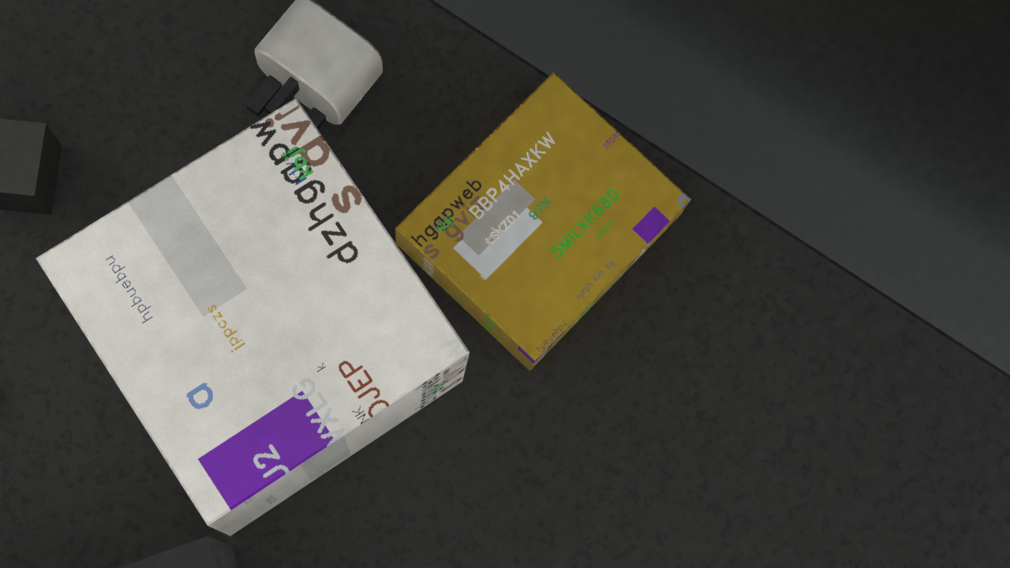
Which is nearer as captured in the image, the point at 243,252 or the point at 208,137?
the point at 243,252

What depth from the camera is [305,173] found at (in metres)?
0.550

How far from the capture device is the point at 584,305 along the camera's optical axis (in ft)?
1.942

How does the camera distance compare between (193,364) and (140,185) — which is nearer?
(193,364)

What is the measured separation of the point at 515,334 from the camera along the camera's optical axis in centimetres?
58.8

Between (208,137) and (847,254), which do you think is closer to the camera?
(208,137)

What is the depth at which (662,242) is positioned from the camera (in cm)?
62.7

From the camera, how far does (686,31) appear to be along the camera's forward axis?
2.032 ft

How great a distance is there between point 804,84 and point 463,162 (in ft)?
0.440

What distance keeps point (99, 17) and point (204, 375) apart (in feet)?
0.594

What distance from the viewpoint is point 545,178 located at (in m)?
0.601

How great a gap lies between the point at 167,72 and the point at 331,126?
7.0 cm

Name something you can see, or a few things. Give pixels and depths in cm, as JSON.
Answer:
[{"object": "plug", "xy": [314, 65], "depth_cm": 59.9}]

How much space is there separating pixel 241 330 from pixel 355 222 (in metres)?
0.055

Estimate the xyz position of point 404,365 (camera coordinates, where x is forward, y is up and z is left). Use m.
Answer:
(0.538, -0.028, 0.035)

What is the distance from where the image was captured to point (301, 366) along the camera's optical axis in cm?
53.5

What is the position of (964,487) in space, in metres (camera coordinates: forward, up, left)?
(0.614, -0.080, -0.181)

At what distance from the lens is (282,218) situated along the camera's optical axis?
54.6cm
